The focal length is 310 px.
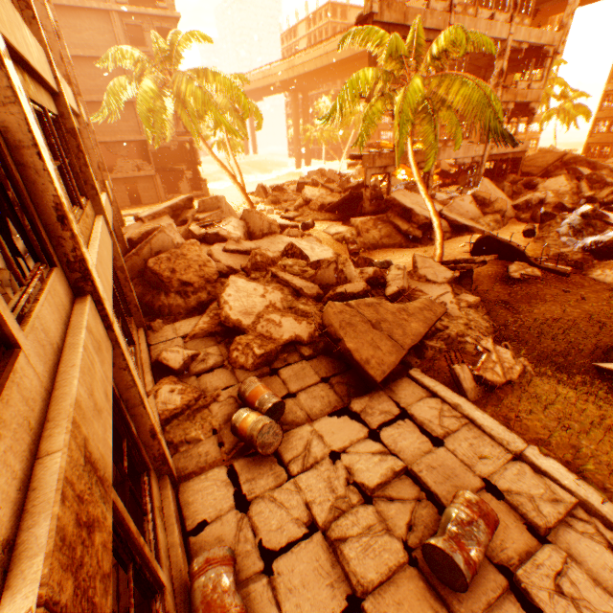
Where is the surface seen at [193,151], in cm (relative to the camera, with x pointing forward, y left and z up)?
(3469, 1274, 1751)

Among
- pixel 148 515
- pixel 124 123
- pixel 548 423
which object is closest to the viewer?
pixel 148 515

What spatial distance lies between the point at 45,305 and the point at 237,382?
513 cm

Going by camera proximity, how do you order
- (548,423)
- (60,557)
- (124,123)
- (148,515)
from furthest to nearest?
(124,123) > (548,423) > (148,515) > (60,557)

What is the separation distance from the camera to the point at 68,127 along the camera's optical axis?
6258 mm

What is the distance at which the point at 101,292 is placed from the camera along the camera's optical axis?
336cm

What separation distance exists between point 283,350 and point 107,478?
5922mm

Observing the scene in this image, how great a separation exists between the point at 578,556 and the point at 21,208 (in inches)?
280

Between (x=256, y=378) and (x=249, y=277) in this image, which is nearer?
(x=256, y=378)

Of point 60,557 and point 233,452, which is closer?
point 60,557

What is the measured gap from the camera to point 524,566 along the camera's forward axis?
12.1ft

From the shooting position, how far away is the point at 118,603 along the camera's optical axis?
11.1ft

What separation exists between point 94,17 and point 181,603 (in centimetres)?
3794

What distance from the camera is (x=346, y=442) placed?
5445 mm

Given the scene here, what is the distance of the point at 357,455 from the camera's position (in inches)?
205

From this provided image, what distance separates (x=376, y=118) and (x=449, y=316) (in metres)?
7.48

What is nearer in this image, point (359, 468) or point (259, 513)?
point (259, 513)

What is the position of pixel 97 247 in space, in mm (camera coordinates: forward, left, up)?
(4758, 3249, 914)

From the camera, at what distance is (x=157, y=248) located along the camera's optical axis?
379 inches

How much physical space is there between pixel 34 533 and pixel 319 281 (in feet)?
29.6

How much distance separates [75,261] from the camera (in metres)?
3.06

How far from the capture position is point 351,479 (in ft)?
16.0

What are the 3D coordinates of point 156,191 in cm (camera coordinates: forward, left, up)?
(3192, 1561, 1202)
